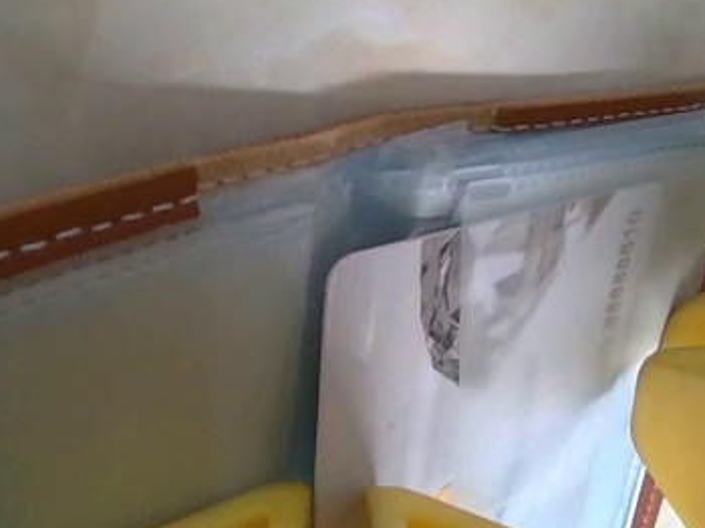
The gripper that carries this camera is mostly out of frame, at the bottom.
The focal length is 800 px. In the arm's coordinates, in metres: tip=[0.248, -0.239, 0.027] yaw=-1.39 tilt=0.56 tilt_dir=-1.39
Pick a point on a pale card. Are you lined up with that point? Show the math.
Pale card: pixel (508, 371)
Where the gripper would land: (335, 518)
Error right in the image ≈ 0.026 m
Error up in the image ≈ 0.010 m
Image right, in the arm's axes = (cos(yaw), sin(yaw)) = (cos(-1.39), sin(-1.39)) = (0.180, -0.984)
Image up, in the arm's axes = (-sin(yaw), cos(yaw)) = (0.984, 0.180)
Move = error right · image right + error up · image up = 0.026 · (0.180, -0.984) + 0.010 · (0.984, 0.180) = (0.015, -0.024) m
Goal = tip + move = (0.248, -0.239) + (0.015, -0.024) = (0.263, -0.263) m
Length of the move = √(0.015² + (-0.024)²) = 0.028 m
Lined up (within 0.02 m)? 0.028 ≥ 0.02, so no
